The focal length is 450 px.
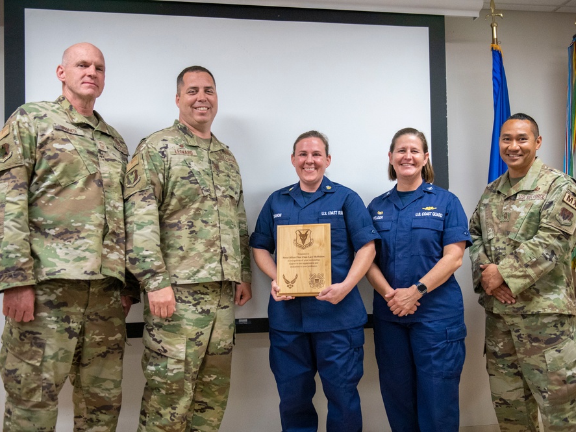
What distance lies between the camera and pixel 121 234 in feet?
6.58

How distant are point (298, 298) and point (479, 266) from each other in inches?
38.4

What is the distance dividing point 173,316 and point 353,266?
0.89 metres

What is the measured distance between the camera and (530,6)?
311 cm

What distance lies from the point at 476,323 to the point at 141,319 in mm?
2138

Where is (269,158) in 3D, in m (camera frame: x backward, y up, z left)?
(-2.71, 0.35, 0.11)

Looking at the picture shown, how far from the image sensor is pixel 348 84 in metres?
2.76

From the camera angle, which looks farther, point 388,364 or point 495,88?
point 495,88

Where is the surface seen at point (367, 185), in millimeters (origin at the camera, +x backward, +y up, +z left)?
(-2776, 188, -493)

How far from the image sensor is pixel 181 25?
2627 millimetres

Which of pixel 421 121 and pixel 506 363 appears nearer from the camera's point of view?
pixel 506 363

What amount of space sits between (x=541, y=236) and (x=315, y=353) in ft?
4.06

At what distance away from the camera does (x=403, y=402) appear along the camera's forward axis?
7.58ft

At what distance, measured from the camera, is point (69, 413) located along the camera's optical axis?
261cm

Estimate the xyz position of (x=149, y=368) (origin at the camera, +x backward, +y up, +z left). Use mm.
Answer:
(-2021, -684, 622)

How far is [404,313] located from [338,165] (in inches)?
39.0

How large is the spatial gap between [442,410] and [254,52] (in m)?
2.20

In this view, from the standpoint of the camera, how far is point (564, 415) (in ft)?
7.15

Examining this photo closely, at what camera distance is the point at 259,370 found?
2.79m

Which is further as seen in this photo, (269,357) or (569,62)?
(569,62)

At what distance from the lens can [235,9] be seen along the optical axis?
2676 millimetres
